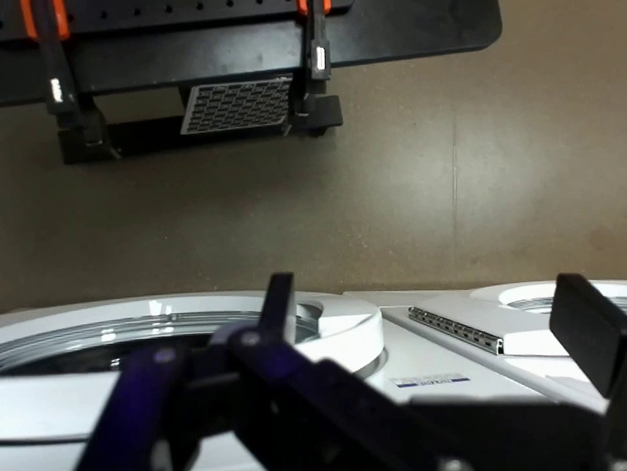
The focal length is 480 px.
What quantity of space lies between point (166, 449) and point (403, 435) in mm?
43

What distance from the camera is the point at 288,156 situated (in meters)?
1.164

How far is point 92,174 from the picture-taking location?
1.082 metres

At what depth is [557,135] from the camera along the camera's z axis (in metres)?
1.295

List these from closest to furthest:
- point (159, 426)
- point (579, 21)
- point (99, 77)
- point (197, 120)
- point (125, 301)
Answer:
point (159, 426) → point (99, 77) → point (125, 301) → point (197, 120) → point (579, 21)

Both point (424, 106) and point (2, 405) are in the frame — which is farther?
point (424, 106)

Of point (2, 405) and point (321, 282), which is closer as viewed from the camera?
point (2, 405)

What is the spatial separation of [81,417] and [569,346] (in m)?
0.317

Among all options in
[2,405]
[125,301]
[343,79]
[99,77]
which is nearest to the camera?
[2,405]

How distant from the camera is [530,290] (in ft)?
2.955

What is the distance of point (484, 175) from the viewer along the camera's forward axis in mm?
1259

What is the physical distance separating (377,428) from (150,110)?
1102 mm

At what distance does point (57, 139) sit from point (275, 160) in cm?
47.6

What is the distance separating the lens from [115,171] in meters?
1.090

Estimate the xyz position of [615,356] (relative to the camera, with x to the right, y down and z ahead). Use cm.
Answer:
(8.0, 3.2, 12.4)

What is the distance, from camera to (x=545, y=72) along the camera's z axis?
4.201 ft

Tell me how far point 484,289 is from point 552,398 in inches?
18.03

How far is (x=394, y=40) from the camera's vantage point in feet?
1.470

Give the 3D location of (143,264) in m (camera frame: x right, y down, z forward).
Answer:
(-0.387, 0.066, 1.110)

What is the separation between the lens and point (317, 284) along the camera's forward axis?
1190 millimetres

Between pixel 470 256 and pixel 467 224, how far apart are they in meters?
0.086

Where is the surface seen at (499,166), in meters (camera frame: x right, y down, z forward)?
(0.500, -0.185, 1.266)
